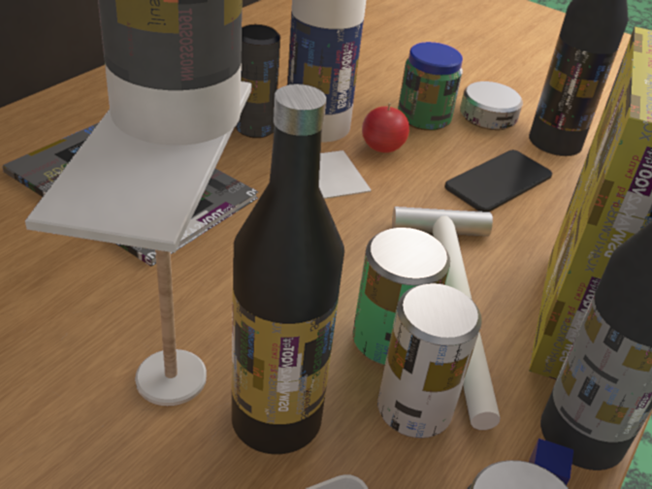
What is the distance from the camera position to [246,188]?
85.7cm

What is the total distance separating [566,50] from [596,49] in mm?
37

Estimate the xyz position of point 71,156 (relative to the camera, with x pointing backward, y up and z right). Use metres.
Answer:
(-0.874, 0.102, -0.294)

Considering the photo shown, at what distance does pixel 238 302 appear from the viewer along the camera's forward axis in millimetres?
516

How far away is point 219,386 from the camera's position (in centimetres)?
64.7

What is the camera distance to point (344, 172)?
914mm

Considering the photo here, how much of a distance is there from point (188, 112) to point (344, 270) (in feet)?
1.103

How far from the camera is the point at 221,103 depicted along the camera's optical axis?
0.491 metres

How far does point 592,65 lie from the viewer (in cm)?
91.0

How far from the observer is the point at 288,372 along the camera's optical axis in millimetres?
535

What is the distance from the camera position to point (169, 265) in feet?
1.841

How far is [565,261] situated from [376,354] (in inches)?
7.39

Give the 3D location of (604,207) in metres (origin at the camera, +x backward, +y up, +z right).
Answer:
(-0.563, 0.029, 0.215)

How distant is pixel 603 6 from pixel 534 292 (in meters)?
0.365

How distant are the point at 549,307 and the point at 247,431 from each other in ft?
0.957

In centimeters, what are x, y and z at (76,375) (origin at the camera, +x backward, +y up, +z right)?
(-64.3, -11.2, -21.2)

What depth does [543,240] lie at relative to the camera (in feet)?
2.782

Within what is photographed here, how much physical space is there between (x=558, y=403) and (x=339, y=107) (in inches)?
19.14
